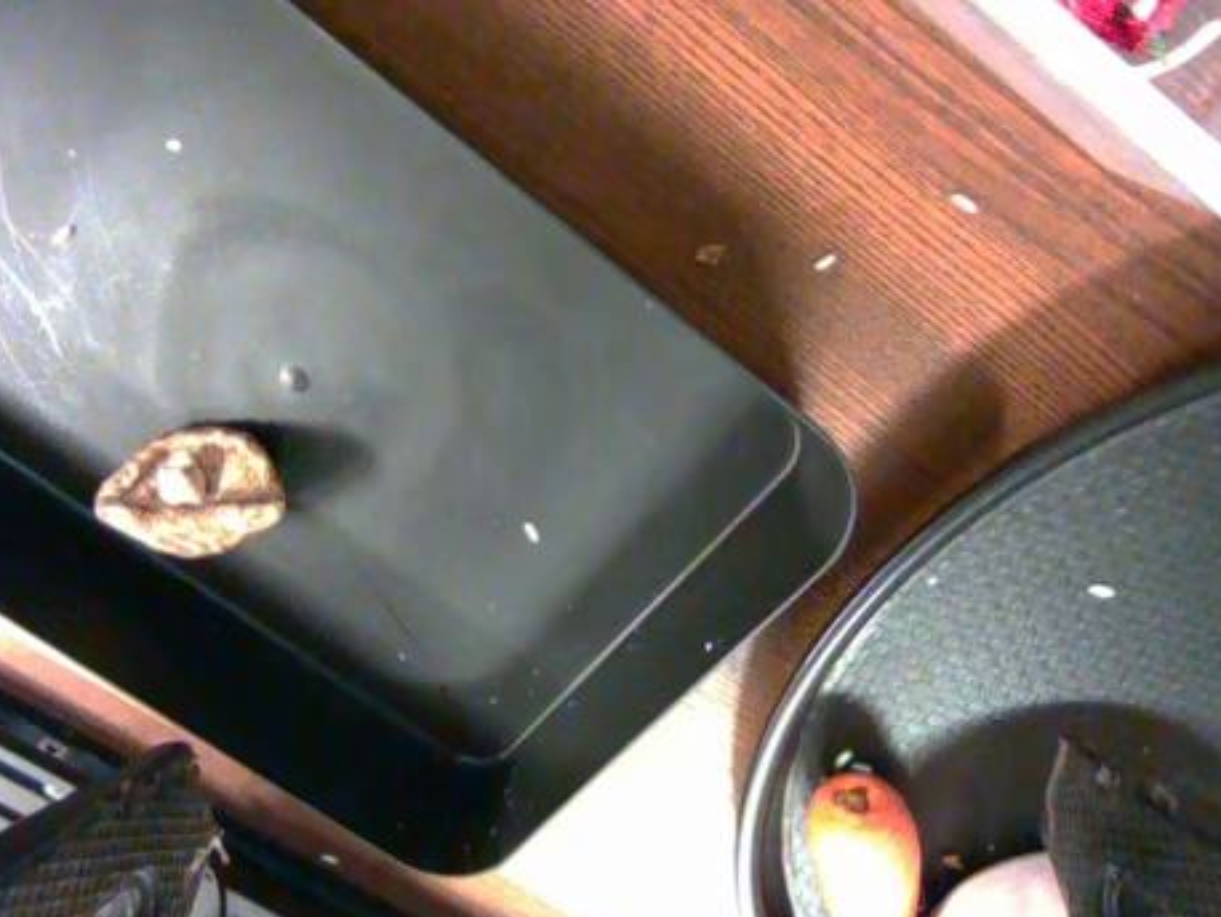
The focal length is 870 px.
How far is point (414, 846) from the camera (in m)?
0.261
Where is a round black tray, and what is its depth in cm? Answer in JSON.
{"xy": [1193, 595], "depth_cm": 24.6}
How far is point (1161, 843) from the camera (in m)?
0.075
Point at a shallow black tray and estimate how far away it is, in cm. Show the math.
Pixel: (166, 211)
Endpoints: (83, 660), (426, 117)
Apparent span = √((426 - 83)² + (660 - 117)²) = 642 px
Real span ≈ 17.7 cm
Distance from the camera = focal length × real span / apparent span = 870 × 17.7 / 642 = 24.0 cm
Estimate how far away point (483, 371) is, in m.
0.238
